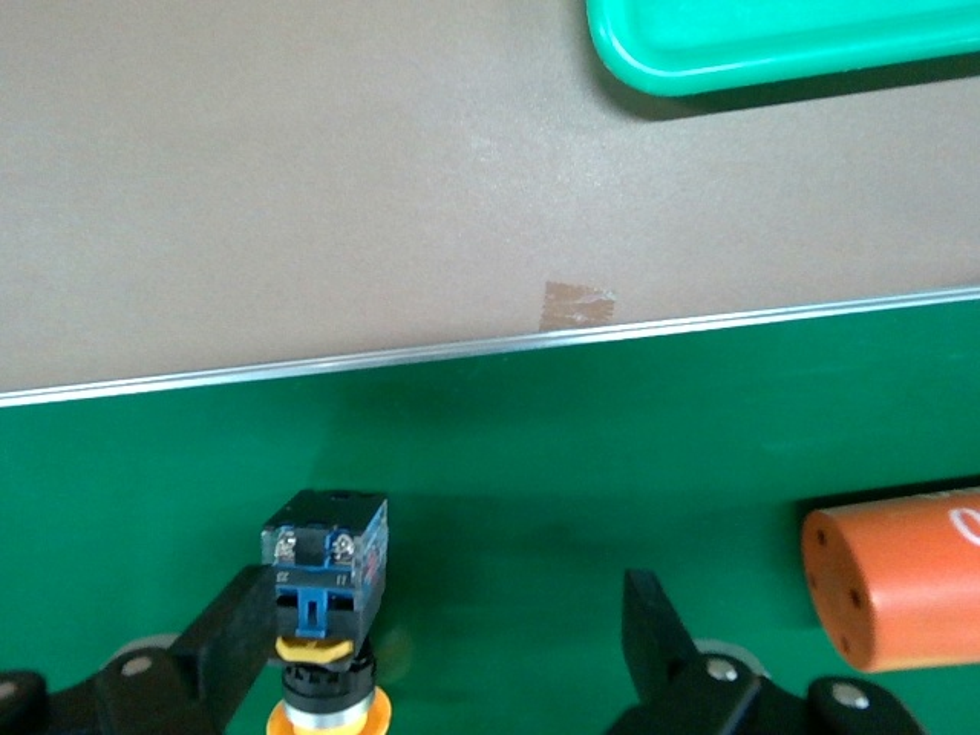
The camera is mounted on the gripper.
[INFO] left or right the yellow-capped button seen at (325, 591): Left
